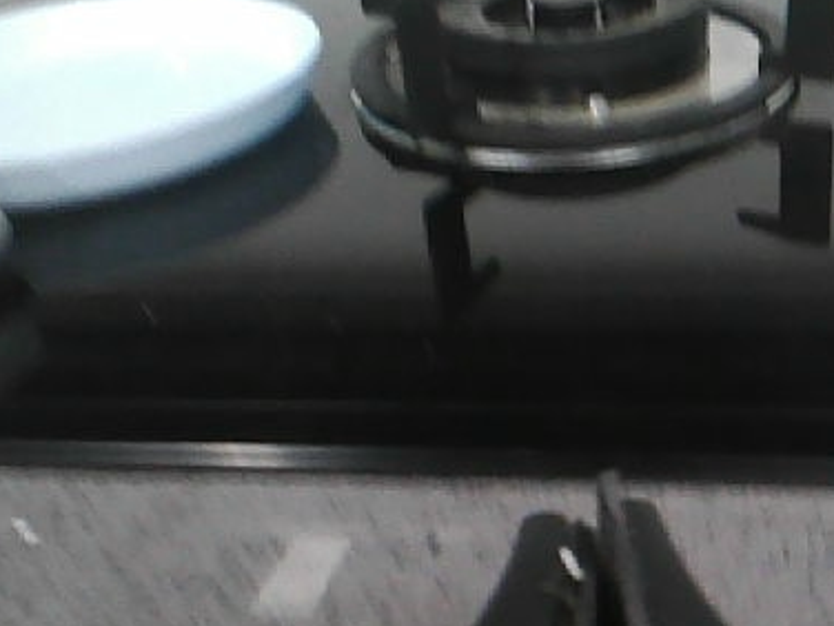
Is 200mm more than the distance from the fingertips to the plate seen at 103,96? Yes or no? no
